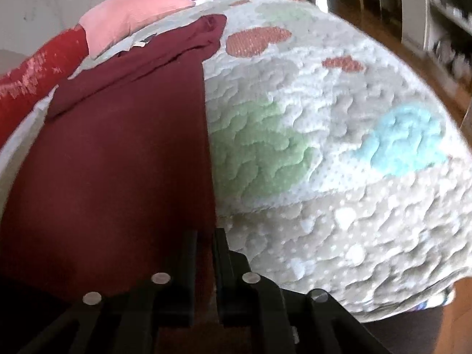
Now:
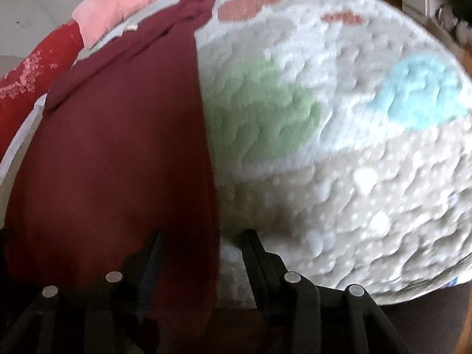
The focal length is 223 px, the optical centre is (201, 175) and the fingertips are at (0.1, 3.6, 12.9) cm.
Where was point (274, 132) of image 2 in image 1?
[270, 172]
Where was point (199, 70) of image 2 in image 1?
[206, 102]
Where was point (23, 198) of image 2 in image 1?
[20, 198]
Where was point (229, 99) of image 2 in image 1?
[233, 137]
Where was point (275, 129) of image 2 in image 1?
[272, 170]
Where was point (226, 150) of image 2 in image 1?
[227, 184]
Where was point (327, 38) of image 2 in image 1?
[325, 85]
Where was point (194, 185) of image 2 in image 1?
[197, 213]
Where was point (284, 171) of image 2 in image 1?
[276, 207]
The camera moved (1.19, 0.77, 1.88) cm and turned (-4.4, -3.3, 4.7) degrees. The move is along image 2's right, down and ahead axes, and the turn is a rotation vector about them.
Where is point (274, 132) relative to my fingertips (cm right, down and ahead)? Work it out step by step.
In image 1: (270, 172)
Lens distortion: too large to triangulate
Estimated depth ≈ 12.0 cm
Right of the camera ≈ 4.1 cm
Down from the camera ≈ -2.4 cm
Offset = (right, down, depth) − fingertips = (4.1, -2.4, 12.0) − (0.1, 3.6, 12.9) = (4.0, -6.0, -0.9) cm
Is that point where the fingertips would close? no
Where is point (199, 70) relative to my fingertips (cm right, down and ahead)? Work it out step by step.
In image 1: (206, 102)
Lens distortion: small
With the camera's turn undone = (206, 102) rotated by (4.4, 3.3, -4.7) degrees = (212, 82)
Parallax in x = 212 − 199 = 13 px
Pixels from centre = 212 − 201 = 11 px
Depth = (focal length × move right − pixels from centre × move ahead) ÷ parallax = (223 × 1.19 − 11 × 1.88) ÷ 13 = (265.37 − 20.68) ÷ 13 = 244.69 ÷ 13 = 18.8 cm
Right of the camera ≈ -0.2 cm
Down from the camera ≈ -9.6 cm
Offset = (right, down, depth) − fingertips = (-0.2, -9.6, 18.8) − (0.1, 3.6, 12.9) = (-0.3, -13.2, 5.9) cm
Is that point where the fingertips would close? no
